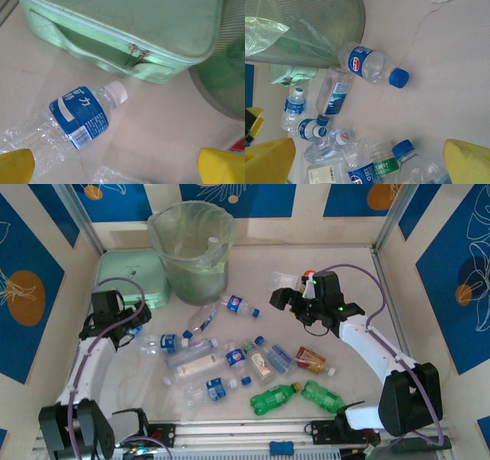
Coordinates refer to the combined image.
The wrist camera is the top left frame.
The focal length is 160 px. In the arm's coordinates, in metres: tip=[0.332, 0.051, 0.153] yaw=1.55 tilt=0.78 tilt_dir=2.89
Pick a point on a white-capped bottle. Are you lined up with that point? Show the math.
White-capped bottle: pixel (79, 115)
Where the gripper would land, going straight down: (92, 151)
Error right in the image ~ -0.021 m
Error up in the image ~ 0.038 m
Image right, in the arm's axes = (cos(yaw), sin(yaw)) = (cos(1.55), sin(1.55)) = (0.021, 1.000)
Image up, in the arm's axes = (-sin(yaw), cos(yaw)) = (-1.000, 0.021)
Move = error right * image right + error up * image up = -0.021 * (0.021, 1.000) + 0.038 * (-1.000, 0.021) = (-0.038, -0.020) m
Goal = tip + move = (0.332, 0.051) + (-0.038, -0.020) = (0.294, 0.031) m
Length of the move = sqrt((-0.038)**2 + (-0.020)**2) = 0.043 m
Lined up (within 0.02 m)? 0.043 >= 0.02, so no
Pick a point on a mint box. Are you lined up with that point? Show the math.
Mint box: pixel (145, 30)
Where the gripper would land, going straight down: (92, 151)
Error right in the image ~ 0.045 m
Error up in the image ~ 0.129 m
Image right, in the arm's axes = (cos(yaw), sin(yaw)) = (cos(1.55), sin(1.55)) = (0.021, 1.000)
Image up, in the arm's axes = (-sin(yaw), cos(yaw)) = (-1.000, 0.021)
Move = error right * image right + error up * image up = 0.045 * (0.021, 1.000) + 0.129 * (-1.000, 0.021) = (-0.128, 0.048) m
Goal = tip + move = (0.332, 0.051) + (-0.128, 0.048) = (0.204, 0.099) m
Length of the move = sqrt((-0.128)**2 + 0.048**2) = 0.137 m
Lined up (within 0.02 m)? 0.137 >= 0.02, so no
